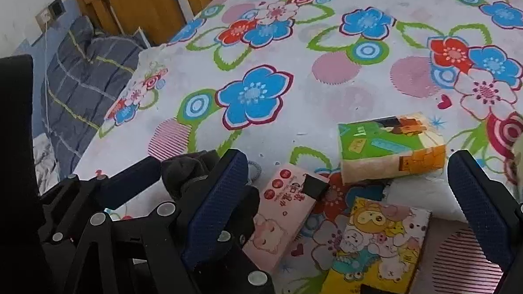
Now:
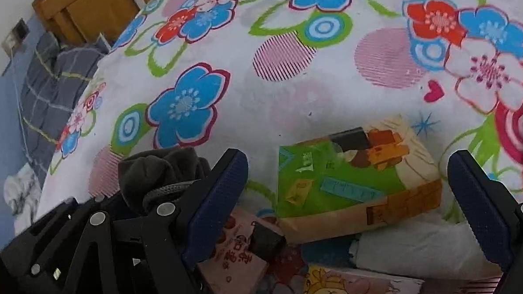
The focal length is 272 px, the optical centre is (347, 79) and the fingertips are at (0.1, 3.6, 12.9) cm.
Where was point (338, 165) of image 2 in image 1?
[381, 133]
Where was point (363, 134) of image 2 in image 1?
[396, 120]
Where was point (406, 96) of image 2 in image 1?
[425, 103]
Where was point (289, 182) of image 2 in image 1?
[349, 140]
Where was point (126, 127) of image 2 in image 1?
[194, 105]
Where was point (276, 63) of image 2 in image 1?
[331, 72]
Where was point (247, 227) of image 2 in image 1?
[300, 177]
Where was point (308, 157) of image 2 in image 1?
[362, 128]
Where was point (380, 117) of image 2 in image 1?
[407, 113]
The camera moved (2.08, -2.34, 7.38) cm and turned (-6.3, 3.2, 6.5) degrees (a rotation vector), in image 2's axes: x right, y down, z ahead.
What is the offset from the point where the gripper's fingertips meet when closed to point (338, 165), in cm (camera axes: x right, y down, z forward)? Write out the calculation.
Same point in image 1: (381, 133)
Lens distortion: small
Corrected for the turn = (381, 133) rotated by (6.3, -3.2, -6.5) degrees = (369, 99)
Shift in y = 99 − 165 = -66 px
Pixels from centre = 99 − 79 = 20 px
Depth = (focal length × move down − pixels from centre × move ahead) / shift = (272 × (-2.34) − 20 × 7.38) / (-66) = (-636.48 − 147.6) / (-66) = -784.08 / (-66) = 11.9 cm
Right of the camera = (x − centre x) × depth / focal length = (338 − 347) × 11.9 / 272 = -0.4 cm
Down from the camera = (y − centre y) × depth / focal length = (165 − 79) × 11.9 / 272 = 3.8 cm
From the fingertips = (right, down, depth) − fingertips = (-0.4, 3.8, 11.9) − (0.1, 3.6, 12.9) = (-0.5, 0.2, -1.0) cm
Between the fingers? yes
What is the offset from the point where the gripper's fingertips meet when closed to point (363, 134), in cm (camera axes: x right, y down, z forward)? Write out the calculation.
Same point in image 1: (396, 120)
Lens distortion: small
Corrected for the turn = (396, 120) rotated by (6.3, -3.2, -6.5) degrees = (383, 85)
Shift in y = 85 − 134 = -49 px
Pixels from centre = 85 − 79 = 6 px
Depth = (focal length × move down − pixels from centre × move ahead) / shift = (272 × (-2.34) − 6 × 7.38) / (-49) = (-636.48 − 44.28) / (-49) = -680.76 / (-49) = 13.9 cm
Right of the camera = (x − centre x) × depth / focal length = (363 − 347) × 13.9 / 272 = 0.8 cm
Down from the camera = (y − centre y) × depth / focal length = (134 − 79) × 13.9 / 272 = 2.8 cm
From the fingertips = (right, down, depth) − fingertips = (0.8, 2.8, 13.9) − (0.1, 3.6, 12.9) = (0.7, -0.8, 1.0) cm
Between the fingers? maybe
